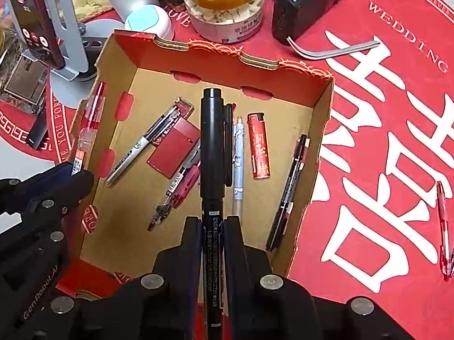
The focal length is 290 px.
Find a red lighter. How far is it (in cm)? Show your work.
Pixel: (258, 146)
Edge pixels: (255, 113), (262, 178)
Span in pixels = sqrt((262 - 255)**2 + (178 - 113)**2) = 65 px
Real span ~ 7.6 cm
Depth = focal length * real span / span in pixels = 290 * 7.6 / 65 = 33.9 cm
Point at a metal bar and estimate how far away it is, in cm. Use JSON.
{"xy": [327, 55], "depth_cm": 34.5}
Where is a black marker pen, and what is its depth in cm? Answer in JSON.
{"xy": [211, 186], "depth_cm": 11.9}
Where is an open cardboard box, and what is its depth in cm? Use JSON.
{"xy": [318, 129], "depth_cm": 28.3}
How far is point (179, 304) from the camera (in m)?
0.075
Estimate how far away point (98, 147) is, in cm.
33.9
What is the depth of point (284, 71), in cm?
27.1
